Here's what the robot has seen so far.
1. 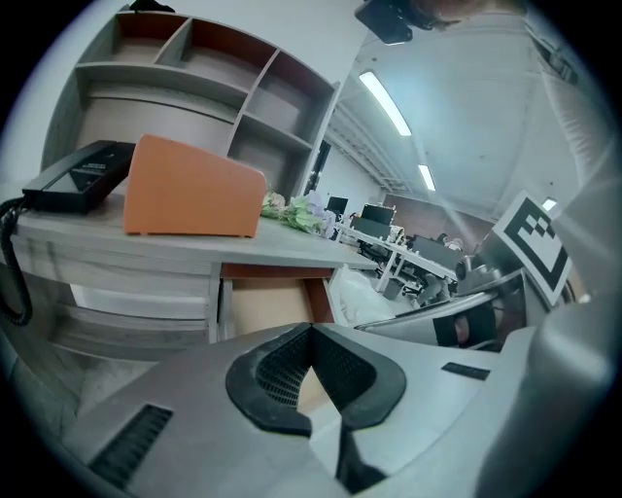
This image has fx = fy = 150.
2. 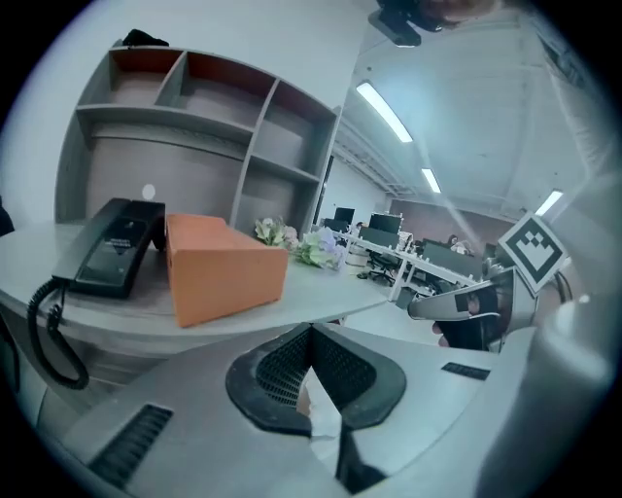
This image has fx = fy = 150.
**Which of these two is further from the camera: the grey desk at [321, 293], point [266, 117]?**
Point [266, 117].

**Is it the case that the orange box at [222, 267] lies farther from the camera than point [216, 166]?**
No.

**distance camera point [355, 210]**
437.2 cm.

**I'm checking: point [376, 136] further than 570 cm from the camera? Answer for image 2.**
No.

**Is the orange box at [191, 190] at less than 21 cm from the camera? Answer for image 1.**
Yes.

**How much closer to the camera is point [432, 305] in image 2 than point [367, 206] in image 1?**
245.4 cm.

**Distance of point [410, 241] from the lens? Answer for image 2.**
281.8 cm.

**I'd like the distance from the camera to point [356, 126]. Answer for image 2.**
221.7 cm.

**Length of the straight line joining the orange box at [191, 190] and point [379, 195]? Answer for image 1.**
574.7 cm.

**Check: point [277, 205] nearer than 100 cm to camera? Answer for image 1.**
Yes.

